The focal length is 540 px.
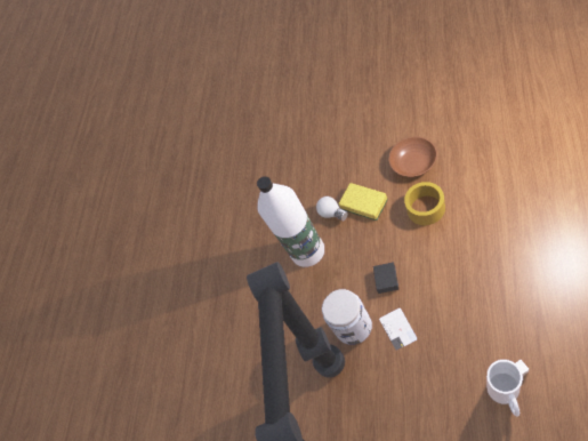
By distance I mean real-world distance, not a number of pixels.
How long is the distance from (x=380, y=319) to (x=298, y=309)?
1.001 ft

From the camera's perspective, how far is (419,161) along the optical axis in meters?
1.407

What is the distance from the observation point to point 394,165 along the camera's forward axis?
140.9 cm

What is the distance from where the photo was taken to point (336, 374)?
46.57 inches

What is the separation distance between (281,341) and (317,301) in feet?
1.388

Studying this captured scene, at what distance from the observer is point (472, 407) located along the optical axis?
3.508 ft

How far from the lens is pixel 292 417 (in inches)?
33.48

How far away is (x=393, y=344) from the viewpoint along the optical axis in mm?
1189

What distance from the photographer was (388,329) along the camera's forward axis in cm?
120.9

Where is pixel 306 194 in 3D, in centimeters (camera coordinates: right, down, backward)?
(3.6, -6.8, -147.1)

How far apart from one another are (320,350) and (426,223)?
0.436 meters

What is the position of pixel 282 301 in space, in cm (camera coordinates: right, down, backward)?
(-1.9, 14.1, -95.4)

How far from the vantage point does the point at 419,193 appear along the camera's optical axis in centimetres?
134.4

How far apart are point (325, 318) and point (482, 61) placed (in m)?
0.888

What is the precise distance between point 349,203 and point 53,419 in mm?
894

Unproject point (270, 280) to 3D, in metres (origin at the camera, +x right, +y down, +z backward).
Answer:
(-0.039, 0.101, -0.917)

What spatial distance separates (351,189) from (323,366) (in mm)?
469

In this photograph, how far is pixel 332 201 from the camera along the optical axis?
1.379 metres
